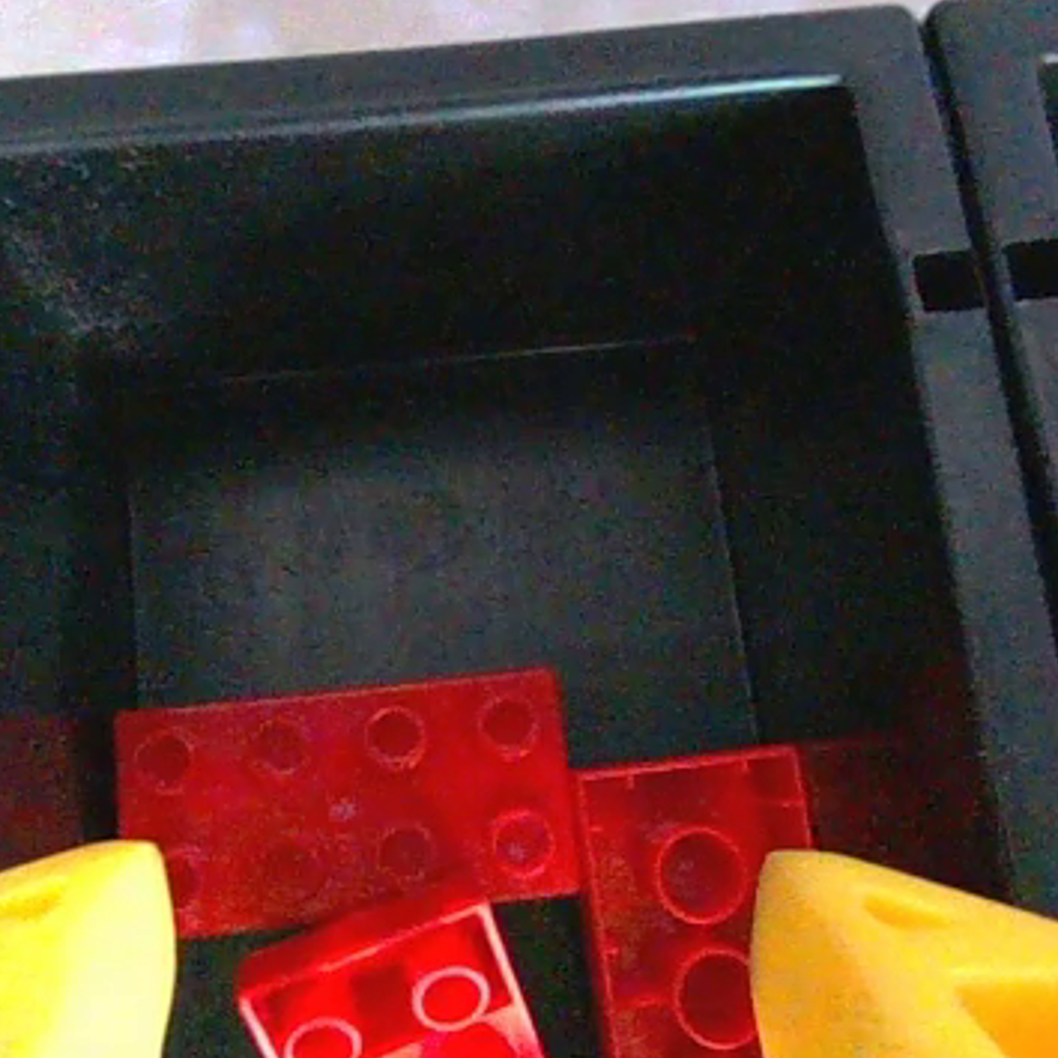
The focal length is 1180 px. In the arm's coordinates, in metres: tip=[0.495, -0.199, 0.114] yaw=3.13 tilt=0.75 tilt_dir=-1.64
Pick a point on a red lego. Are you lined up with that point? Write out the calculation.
Red lego: pixel (309, 805)
Spot straight below the gripper: (438, 882)
Gap right in the image ≈ -0.017 m
Gap up in the image ≈ 0.010 m
Image right, in the arm's axes = (cos(yaw), sin(yaw)) = (cos(3.13), sin(3.13)) = (-1.000, 0.012)
Image up, in the arm's axes = (-sin(yaw), cos(yaw)) = (-0.012, -1.000)
Move = gap right * image right + gap up * image up = -0.017 * (-1.000, 0.012) + 0.010 * (-0.012, -1.000) = (0.017, -0.010) m
New position = tip + move = (0.495, -0.199) + (0.017, -0.010) = (0.512, -0.209) m
Length of the move = sqrt(0.017^2 + (-0.010)^2) = 0.01972 m
Lined up (within 0.02 m)? 0.01972 < 0.02, so yes
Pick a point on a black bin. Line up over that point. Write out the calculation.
Black bin: pixel (575, 357)
Spot straight below the gripper: (438, 882)
Gap right in the image ≈ 0.023 m
Gap up in the image ≈ 0.084 m
Image right, in the arm's axes = (cos(yaw), sin(yaw)) = (cos(3.13), sin(3.13)) = (-1.000, 0.012)
Image up, in the arm's axes = (-sin(yaw), cos(yaw)) = (-0.012, -1.000)
Move = gap right * image right + gap up * image up = 0.023 * (-1.000, 0.012) + 0.084 * (-0.012, -1.000) = (-0.024, -0.084) m
New position = tip + move = (0.495, -0.199) + (-0.024, -0.084) = (0.471, -0.283) m
Length of the move = sqrt((-0.024)^2 + (-0.084)^2) = 0.087 m
Lined up already (within 0.02 m)? 0.087 >= 0.02, so no
